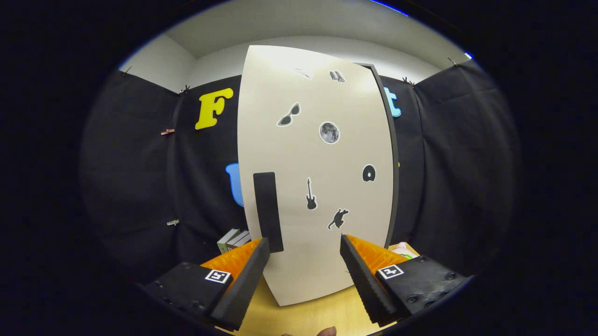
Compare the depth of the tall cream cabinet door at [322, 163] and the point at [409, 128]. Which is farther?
point at [409, 128]
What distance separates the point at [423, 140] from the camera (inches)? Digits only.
32.2
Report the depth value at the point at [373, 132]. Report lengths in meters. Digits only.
0.320
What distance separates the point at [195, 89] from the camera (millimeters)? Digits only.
668
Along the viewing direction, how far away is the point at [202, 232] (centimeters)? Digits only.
72.0
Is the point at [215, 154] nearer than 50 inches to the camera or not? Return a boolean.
true
